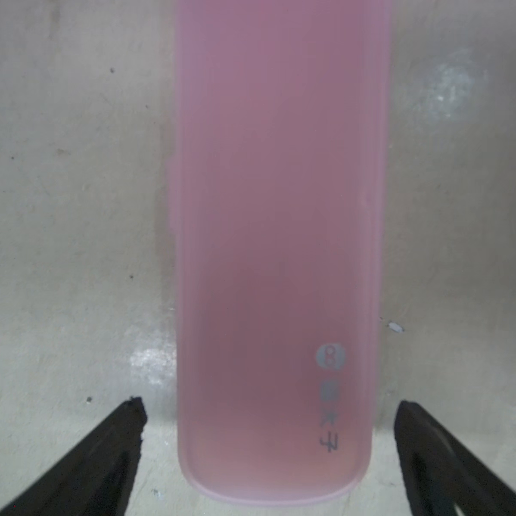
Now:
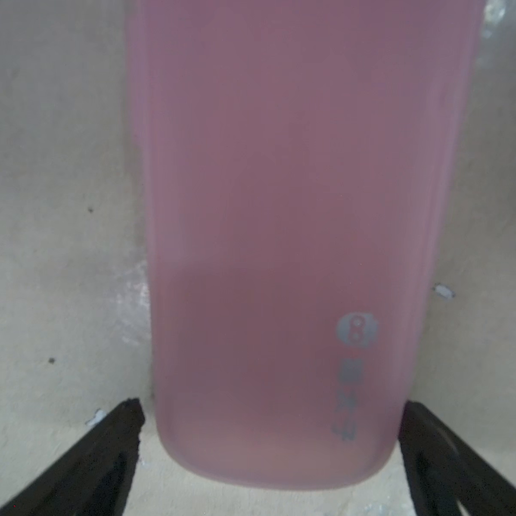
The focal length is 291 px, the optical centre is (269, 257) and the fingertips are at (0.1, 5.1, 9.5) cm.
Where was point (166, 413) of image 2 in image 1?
[186, 439]
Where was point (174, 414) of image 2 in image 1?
[190, 439]
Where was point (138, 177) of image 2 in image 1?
[169, 253]
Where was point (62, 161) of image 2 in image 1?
[114, 243]
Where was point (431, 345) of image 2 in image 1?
[392, 371]
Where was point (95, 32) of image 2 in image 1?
[144, 161]
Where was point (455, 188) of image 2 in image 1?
[390, 251]
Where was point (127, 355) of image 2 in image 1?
[151, 392]
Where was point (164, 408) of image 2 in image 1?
[184, 435]
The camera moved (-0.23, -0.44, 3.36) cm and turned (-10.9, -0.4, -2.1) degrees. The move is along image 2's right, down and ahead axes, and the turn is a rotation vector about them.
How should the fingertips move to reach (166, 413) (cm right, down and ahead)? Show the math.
Same point in image 1: (186, 439)
Lens distortion: small
With the camera's turn undone = (186, 439) rotated by (10.9, 0.4, 2.1) degrees = (191, 366)
Shift in y = 366 − 413 = -47 px
Pixels from centre = 366 − 257 = 109 px
Depth = (focal length × move down − pixels from centre × move ahead) / shift = (291 × (-0.44) − 109 × 3.36) / (-47) = (-128.04 − 366.24) / (-47) = -494.28 / (-47) = 10.5 cm
Right of the camera ≈ -3.7 cm
Down from the camera ≈ 5.3 cm
Offset = (right, down, depth) − fingertips = (-3.7, 5.3, 10.5) − (0.1, 5.1, 9.5) = (-3.8, 0.2, 1.0) cm
Would closing now pinch that exact spot? maybe
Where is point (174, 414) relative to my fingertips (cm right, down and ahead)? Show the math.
Same point in image 1: (190, 439)
Lens distortion: small, but non-square pixels can throw off triangulation
Estimated depth ≈ 9.7 cm
Right of the camera ≈ -3.2 cm
Down from the camera ≈ 4.9 cm
Offset = (right, down, depth) − fingertips = (-3.2, 4.9, 9.7) − (0.1, 5.1, 9.5) = (-3.3, -0.2, 0.2) cm
Would closing now pinch that exact spot? maybe
